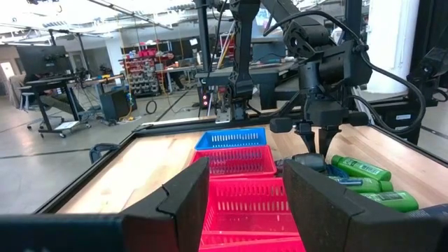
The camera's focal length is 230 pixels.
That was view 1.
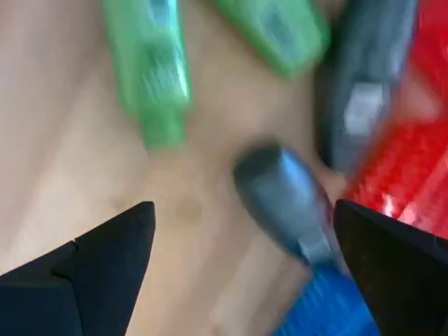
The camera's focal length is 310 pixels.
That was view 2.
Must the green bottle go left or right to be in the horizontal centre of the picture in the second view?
right
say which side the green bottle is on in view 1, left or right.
right
